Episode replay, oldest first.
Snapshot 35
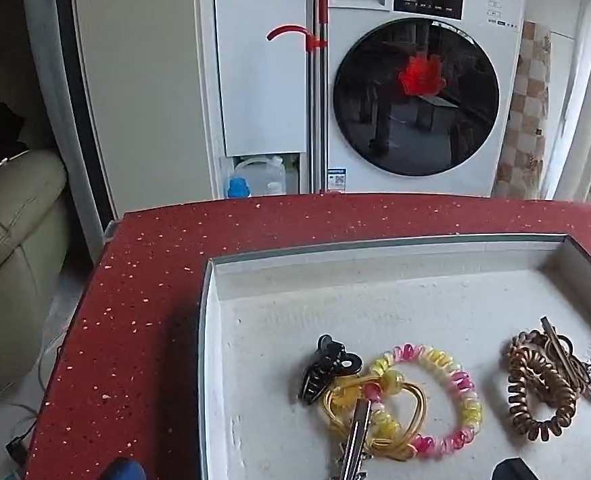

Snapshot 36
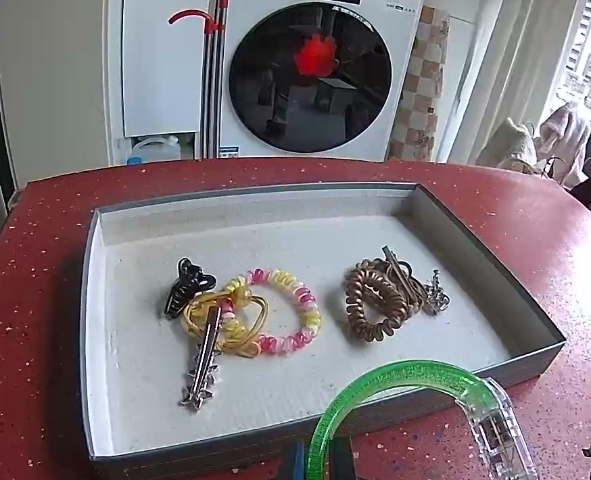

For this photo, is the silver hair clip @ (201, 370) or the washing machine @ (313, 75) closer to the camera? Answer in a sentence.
Comparing how far the silver hair clip @ (201, 370) and the washing machine @ (313, 75) are from the camera, the nearer is the silver hair clip.
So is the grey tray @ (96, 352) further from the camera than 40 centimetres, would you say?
no
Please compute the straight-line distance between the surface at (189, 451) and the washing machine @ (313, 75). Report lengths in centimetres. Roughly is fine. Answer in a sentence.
Measured point to point, the surface at (189, 451) and the washing machine @ (313, 75) are 120 centimetres apart.
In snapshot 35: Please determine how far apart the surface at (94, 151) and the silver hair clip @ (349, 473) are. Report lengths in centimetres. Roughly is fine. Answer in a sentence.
The vector from the surface at (94, 151) to the silver hair clip @ (349, 473) has a length of 92 centimetres.
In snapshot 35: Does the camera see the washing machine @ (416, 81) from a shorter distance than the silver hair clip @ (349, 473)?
no
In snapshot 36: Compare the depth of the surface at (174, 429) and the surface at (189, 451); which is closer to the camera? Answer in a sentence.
Comparing the surface at (174, 429) with the surface at (189, 451), the nearer to the camera is the surface at (189, 451).
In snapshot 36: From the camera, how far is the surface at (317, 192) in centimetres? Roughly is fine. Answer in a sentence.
The scene depth at the surface at (317, 192) is 36 centimetres.
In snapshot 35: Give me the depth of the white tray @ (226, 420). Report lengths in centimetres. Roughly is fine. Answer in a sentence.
Measured from the camera, the white tray @ (226, 420) is 20 centimetres away.
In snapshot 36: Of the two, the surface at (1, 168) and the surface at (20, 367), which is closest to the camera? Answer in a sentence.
When the surface at (1, 168) and the surface at (20, 367) are compared by distance to the camera, the closer is the surface at (20, 367).
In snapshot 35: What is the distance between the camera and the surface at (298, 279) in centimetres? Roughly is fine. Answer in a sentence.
The estimated depth of the surface at (298, 279) from the camera is 29 centimetres.
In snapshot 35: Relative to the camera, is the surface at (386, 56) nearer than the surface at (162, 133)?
no
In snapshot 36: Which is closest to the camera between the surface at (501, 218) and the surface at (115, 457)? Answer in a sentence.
Between the surface at (501, 218) and the surface at (115, 457), the one closer to the camera is the surface at (115, 457).
